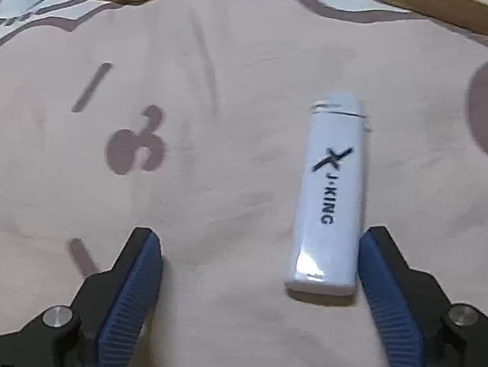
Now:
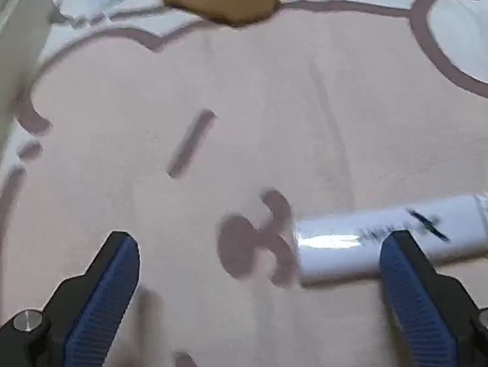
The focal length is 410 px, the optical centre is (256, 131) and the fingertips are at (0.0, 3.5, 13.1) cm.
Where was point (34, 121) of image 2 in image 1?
out of view
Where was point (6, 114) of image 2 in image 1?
out of view
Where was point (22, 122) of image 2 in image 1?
out of view
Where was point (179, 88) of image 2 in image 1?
[87, 53]
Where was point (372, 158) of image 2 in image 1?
[236, 75]
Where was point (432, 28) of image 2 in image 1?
out of view
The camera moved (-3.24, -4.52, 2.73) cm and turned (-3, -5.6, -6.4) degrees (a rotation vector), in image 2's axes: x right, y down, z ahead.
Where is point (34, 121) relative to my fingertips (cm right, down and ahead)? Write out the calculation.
In image 1: out of view, so can't triangulate
Depth by eye ≈ 18.9 cm
Right of the camera ≈ -11.5 cm
Down from the camera ≈ -0.5 cm
From the fingertips = (right, down, depth) - fingertips = (-11.5, -0.5, 18.9) - (0.0, 3.5, 13.1) = (-11.5, -4.0, 5.8) cm
Between the fingers? no
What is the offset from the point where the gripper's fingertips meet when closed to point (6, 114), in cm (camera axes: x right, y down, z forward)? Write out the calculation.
In image 1: out of view, so can't triangulate
Depth by eye ≈ 18.8 cm
Right of the camera ≈ -13.3 cm
Down from the camera ≈ -0.9 cm
From the fingertips = (right, down, depth) - fingertips = (-13.3, -0.9, 18.8) - (0.0, 3.5, 13.1) = (-13.3, -4.4, 5.7) cm
Between the fingers? no
